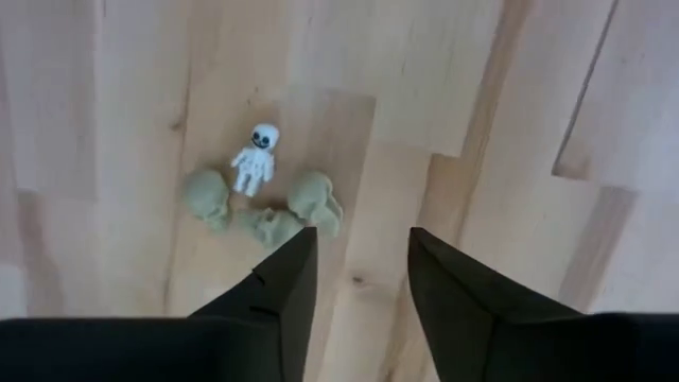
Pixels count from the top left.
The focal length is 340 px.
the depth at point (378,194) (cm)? 16.9 centimetres
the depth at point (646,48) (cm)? 14.4 centimetres
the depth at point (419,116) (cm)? 15.8 centimetres
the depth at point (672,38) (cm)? 14.3 centimetres
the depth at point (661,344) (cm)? 3.5 centimetres
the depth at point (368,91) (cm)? 15.7 centimetres
